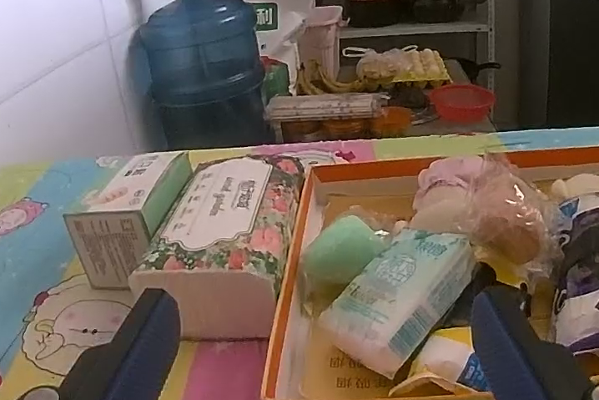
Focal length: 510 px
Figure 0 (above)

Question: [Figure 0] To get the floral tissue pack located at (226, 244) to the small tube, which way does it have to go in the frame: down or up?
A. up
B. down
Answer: B

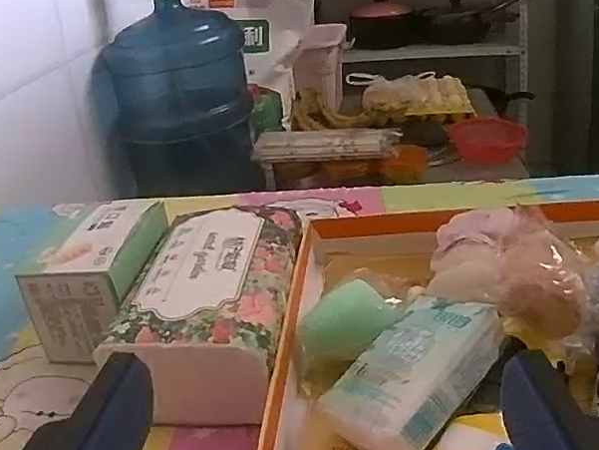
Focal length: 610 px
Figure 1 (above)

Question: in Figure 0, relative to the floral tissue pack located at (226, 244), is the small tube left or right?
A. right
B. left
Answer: A

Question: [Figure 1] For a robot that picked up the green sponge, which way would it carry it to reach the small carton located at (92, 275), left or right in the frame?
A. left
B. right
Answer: A

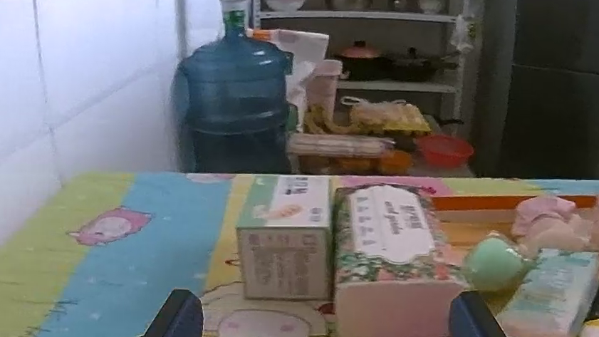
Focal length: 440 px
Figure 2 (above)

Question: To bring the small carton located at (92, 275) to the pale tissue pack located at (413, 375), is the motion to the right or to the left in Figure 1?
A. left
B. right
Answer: B

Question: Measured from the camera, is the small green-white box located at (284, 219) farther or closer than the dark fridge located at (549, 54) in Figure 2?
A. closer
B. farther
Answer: A

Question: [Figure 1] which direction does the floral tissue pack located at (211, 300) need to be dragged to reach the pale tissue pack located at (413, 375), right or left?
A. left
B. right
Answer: B

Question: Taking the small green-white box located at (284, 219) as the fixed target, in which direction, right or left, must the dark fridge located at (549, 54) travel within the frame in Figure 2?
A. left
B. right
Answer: A

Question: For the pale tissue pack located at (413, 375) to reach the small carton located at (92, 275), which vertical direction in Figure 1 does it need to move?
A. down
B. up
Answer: B

